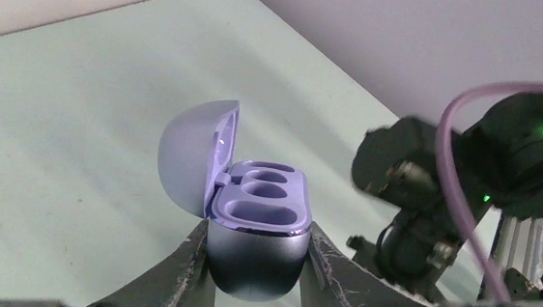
From where this photo was taken, how far away is point (106,258)? Roughly is fine.

406 millimetres

600 millimetres: is point (0,244) farther than that from the camera? (Y/N)

N

Which of the purple charging case at (259,268) and point (483,2) is at the front, depth-wise?

the purple charging case at (259,268)

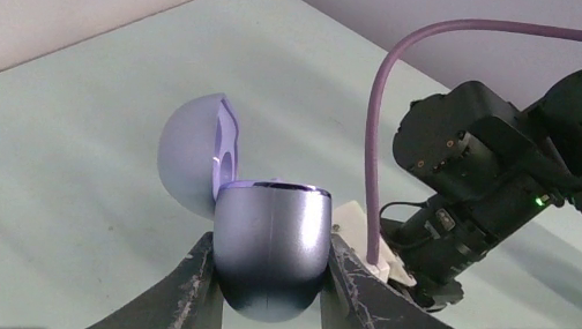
From where this photo was taken, how far away is point (134,268)? Roughly is fine.

444 millimetres

200 millimetres: is point (494,111) farther than that from the camera? (Y/N)

Y

Which of point (331,7) and point (408,246) is at the front, depth-wise?

point (408,246)

